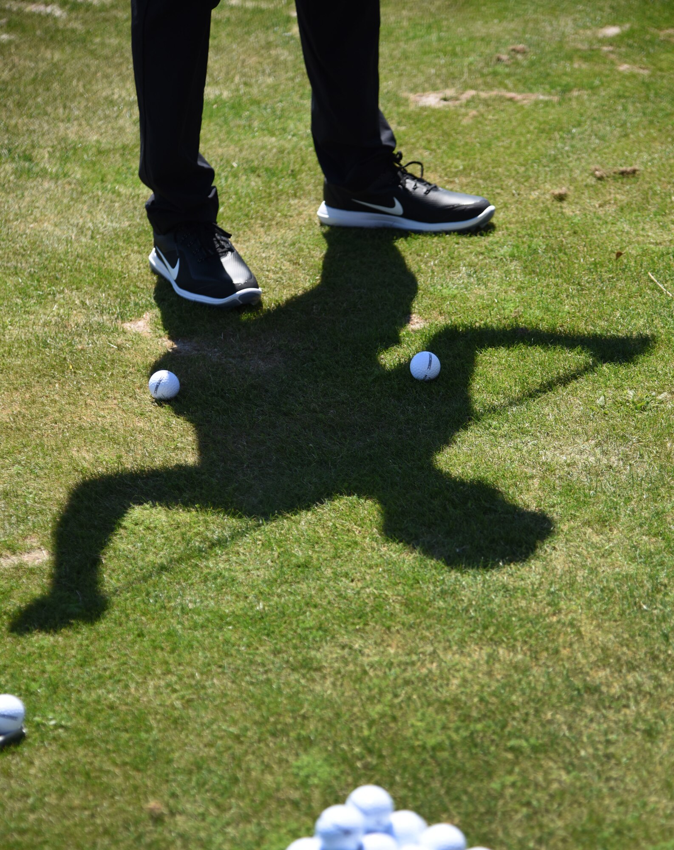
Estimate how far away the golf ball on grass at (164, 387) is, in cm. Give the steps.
Edge pixels: (148, 385), (179, 385)
Actual size ≈ 3.8 cm
Apparent size = 179 - 148 = 31 px
Focal length ≈ 4880 px
Depth = focal length · actual size / apparent size = 4880 · 3.8 / 31 = 598.2 cm
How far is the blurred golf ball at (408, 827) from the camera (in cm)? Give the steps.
Edge pixels: (390, 827), (426, 827)
Actual size ≈ 4.0 cm
Apparent size = 426 - 390 = 36 px
Depth = focal length · actual size / apparent size = 4880 · 4.0 / 36 = 542.2 cm
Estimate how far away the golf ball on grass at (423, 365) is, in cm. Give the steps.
Edge pixels: (409, 365), (440, 365)
Actual size ≈ 3.7 cm
Apparent size = 440 - 409 = 31 px
Depth = focal length · actual size / apparent size = 4880 · 3.7 / 31 = 582.5 cm
